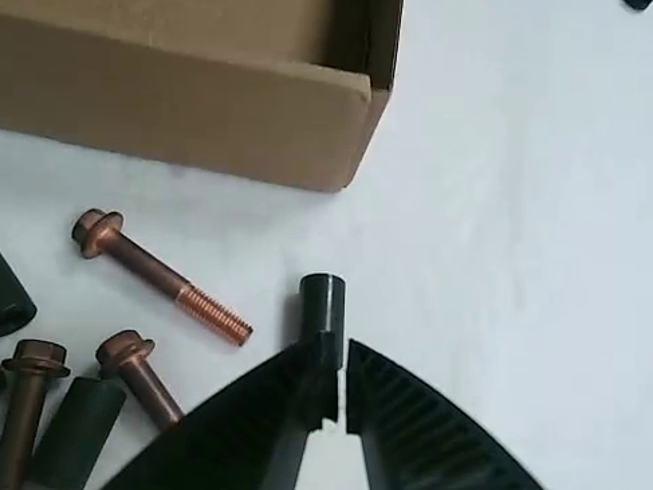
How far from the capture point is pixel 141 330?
0.227 metres

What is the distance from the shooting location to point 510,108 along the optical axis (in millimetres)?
309

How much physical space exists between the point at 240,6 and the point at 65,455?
0.725ft

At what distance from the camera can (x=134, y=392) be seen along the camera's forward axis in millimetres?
206

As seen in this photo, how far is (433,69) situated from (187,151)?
139 millimetres

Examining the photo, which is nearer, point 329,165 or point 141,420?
point 141,420

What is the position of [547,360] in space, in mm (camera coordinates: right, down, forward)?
(92, 48, 245)

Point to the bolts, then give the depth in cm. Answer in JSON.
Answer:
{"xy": [164, 277], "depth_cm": 22.7}

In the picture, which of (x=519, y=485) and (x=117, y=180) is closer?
(x=519, y=485)

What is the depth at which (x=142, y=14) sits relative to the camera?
295 millimetres

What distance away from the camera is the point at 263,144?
0.239 meters

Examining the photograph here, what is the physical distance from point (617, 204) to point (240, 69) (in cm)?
19.5

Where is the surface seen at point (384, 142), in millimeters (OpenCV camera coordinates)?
(27, -48, 285)

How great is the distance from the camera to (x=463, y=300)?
0.252 m

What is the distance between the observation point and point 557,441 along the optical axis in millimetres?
229

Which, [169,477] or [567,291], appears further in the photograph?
[567,291]

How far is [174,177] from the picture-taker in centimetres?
25.8

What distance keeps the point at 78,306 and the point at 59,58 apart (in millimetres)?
86
